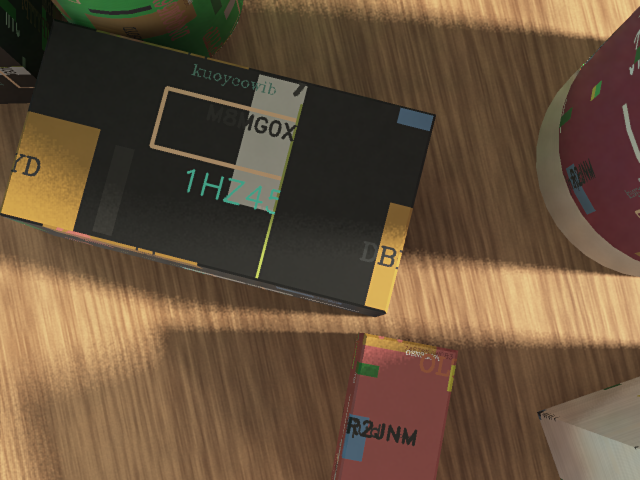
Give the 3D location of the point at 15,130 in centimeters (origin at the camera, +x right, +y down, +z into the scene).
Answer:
(-11.4, -4.1, 41.7)

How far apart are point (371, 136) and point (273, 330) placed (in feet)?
0.329

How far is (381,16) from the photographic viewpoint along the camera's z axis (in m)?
0.421

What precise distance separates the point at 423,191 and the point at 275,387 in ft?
0.299

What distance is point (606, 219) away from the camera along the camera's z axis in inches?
13.92

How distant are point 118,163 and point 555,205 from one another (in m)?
0.159

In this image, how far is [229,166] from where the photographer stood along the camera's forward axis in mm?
341

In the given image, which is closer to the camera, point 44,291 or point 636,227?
point 636,227

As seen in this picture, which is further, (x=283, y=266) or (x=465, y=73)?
(x=465, y=73)

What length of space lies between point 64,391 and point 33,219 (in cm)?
9.3

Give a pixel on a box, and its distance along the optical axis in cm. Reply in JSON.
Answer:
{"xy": [218, 168], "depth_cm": 34.1}

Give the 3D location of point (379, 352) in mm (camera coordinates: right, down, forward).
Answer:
(18, 34, 339)

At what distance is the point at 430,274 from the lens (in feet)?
1.354

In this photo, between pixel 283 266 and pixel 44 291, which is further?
pixel 44 291

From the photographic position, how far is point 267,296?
0.412 metres

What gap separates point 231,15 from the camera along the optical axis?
399 mm

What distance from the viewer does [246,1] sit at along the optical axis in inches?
16.59

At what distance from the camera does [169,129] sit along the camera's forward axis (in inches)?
13.48
